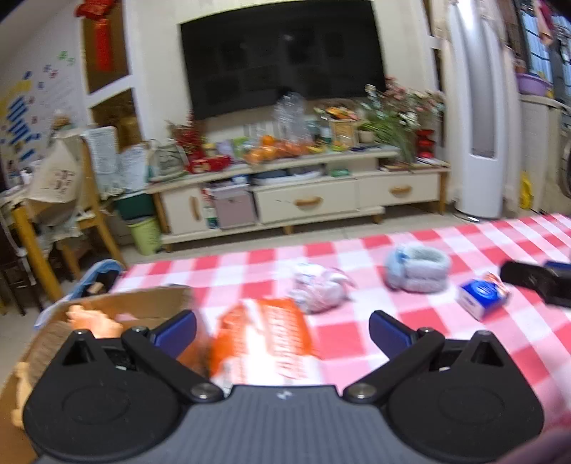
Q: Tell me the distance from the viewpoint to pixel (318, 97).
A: 131.4 centimetres
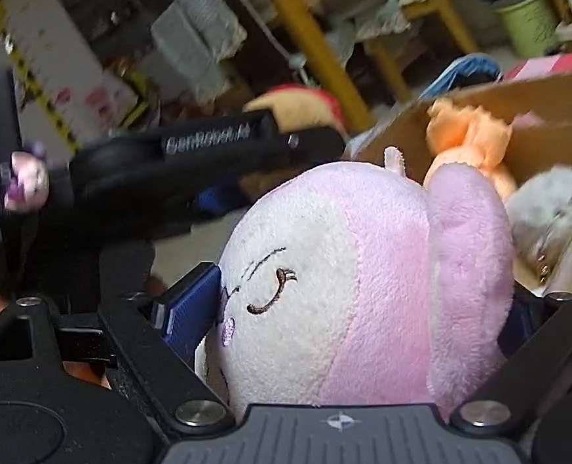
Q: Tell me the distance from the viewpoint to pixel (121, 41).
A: 377.2 centimetres
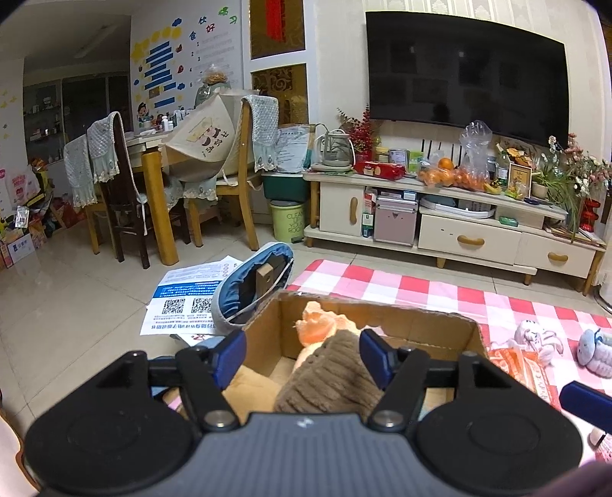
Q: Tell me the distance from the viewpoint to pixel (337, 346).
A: 17.6 centimetres
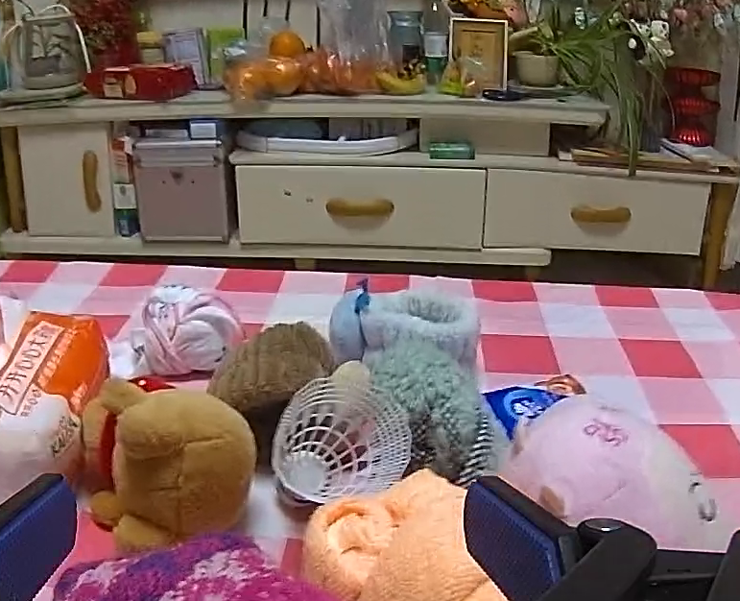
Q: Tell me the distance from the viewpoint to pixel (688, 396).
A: 35.8 centimetres
